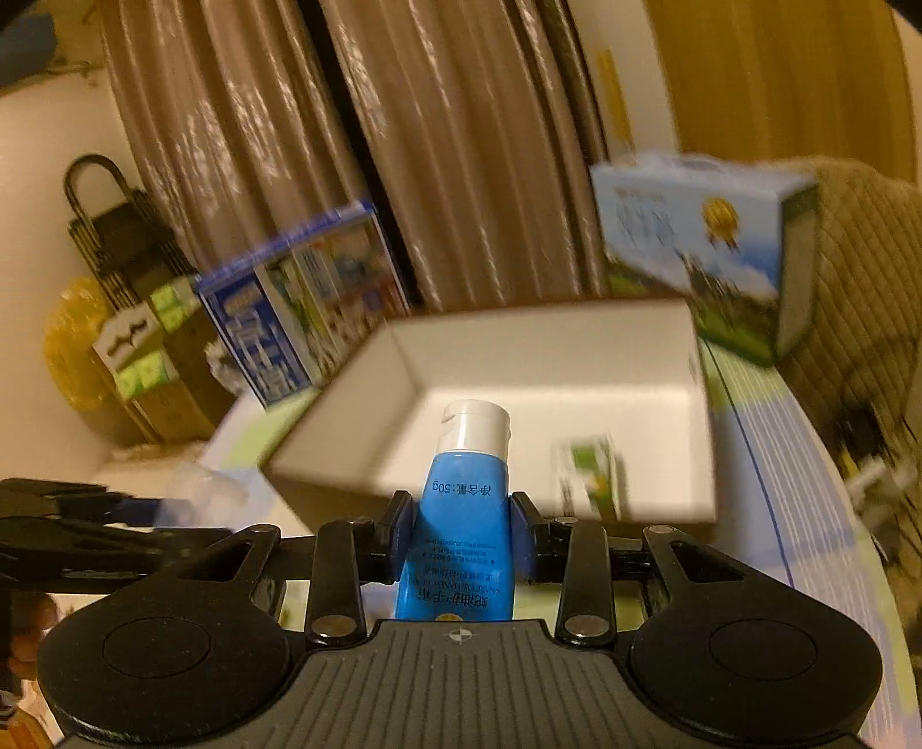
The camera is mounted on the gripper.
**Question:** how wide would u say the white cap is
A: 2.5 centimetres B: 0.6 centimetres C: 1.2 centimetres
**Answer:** A

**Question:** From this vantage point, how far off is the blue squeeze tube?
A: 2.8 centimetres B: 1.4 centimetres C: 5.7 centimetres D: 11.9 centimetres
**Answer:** D

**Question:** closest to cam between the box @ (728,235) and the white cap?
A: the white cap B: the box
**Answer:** A

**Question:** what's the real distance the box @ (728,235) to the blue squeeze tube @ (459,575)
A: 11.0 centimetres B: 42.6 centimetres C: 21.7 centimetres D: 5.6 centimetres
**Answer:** B

